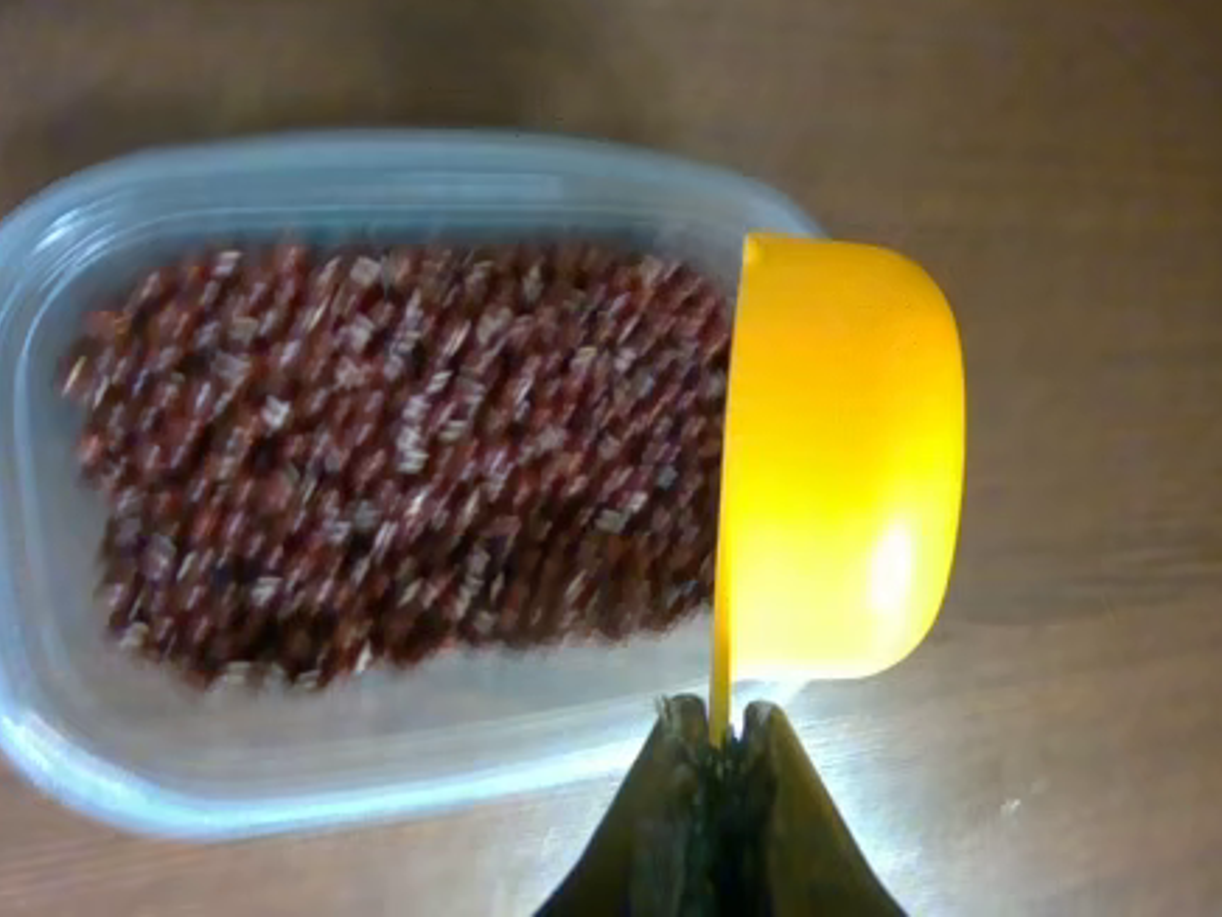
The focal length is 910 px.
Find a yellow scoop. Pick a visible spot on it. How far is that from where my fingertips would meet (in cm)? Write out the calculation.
Where the fingertips would meet: pixel (733, 744), depth ≈ 9.5 cm
Yellow scoop: pixel (845, 416), depth ≈ 10.6 cm
Forward = object depth − fingertip depth = 10.6 − 9.5 = 1.1 cm
Right of the fingertips ≈ 1.3 cm
Down from the fingertips ≈ -3.4 cm
Distance = √(forward² + right² + down²) = √(1.1² + 1.3² + (-3.4)²) = 3.8 cm
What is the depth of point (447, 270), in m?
0.185
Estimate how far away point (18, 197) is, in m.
0.196
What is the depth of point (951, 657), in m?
0.292
